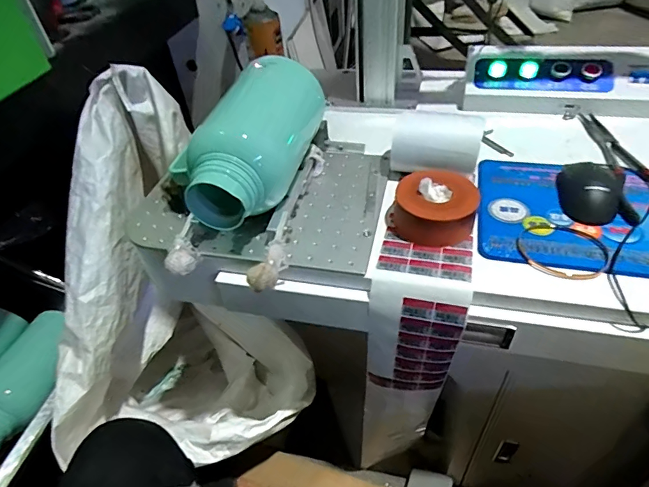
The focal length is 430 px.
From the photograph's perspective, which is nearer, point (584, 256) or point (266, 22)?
point (584, 256)

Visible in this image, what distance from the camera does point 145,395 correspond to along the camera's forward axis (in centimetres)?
102.9

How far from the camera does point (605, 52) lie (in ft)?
2.32

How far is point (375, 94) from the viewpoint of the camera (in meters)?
0.76

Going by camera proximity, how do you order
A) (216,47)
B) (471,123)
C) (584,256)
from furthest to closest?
(216,47)
(471,123)
(584,256)

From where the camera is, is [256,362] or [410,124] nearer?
[410,124]

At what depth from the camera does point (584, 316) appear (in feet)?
1.46

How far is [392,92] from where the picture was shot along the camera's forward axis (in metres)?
0.76

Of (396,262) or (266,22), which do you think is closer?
(396,262)

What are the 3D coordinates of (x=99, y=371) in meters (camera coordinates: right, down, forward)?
(-0.364, 0.208, 0.690)

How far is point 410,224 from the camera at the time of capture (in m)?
0.53

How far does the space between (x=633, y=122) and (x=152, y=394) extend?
112.8cm

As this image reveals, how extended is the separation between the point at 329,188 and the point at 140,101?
47.5 centimetres

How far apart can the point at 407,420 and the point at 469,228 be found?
12.94 inches

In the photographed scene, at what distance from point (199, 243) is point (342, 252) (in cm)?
18.0

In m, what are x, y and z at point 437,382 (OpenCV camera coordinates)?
(0.151, 0.185, 0.568)

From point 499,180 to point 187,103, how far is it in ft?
3.59

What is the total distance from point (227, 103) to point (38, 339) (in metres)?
0.56

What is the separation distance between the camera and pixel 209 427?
0.71 m

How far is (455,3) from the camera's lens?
1.90m

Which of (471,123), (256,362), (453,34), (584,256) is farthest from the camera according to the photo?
(453,34)

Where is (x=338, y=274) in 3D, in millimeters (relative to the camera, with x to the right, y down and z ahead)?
(17, 36, 492)

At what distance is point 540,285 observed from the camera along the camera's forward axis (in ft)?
1.50
